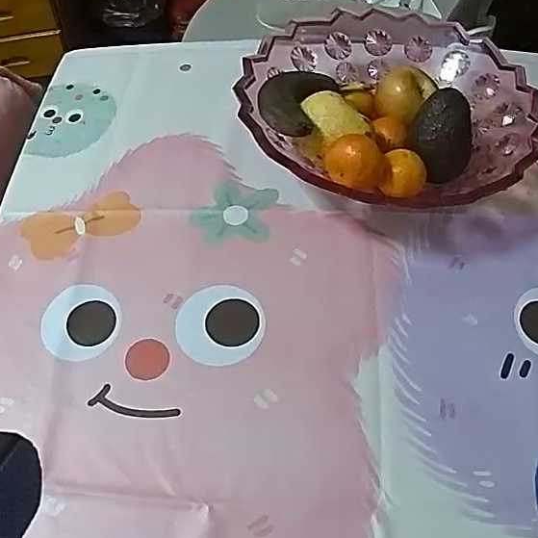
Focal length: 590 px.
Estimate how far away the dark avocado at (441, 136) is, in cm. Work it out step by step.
Real size ≈ 5.3 cm
Opposite edges: (407, 136), (472, 136)
Size in the image = 472 - 407 = 65 px
Depth = focal length · real size / size in the image = 590 · 5.3 / 65 = 48.1 cm
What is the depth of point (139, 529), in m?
0.358
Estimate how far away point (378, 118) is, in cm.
50.6
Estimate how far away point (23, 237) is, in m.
0.494
